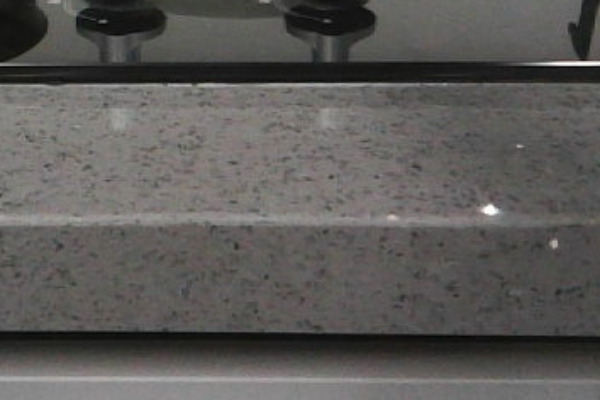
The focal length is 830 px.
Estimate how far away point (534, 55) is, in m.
0.86
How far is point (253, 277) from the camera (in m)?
0.24
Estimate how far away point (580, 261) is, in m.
0.23
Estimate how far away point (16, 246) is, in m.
0.23
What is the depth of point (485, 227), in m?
0.23
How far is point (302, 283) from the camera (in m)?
0.24
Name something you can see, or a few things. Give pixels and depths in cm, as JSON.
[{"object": "black glass gas cooktop", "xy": [219, 12], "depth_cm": 41.1}]
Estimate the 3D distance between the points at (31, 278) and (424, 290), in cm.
11.3
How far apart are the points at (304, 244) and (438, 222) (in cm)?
3.8
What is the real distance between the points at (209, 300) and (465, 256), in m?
0.07
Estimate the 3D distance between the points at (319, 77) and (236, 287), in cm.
9.9
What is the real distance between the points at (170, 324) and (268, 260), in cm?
3.6
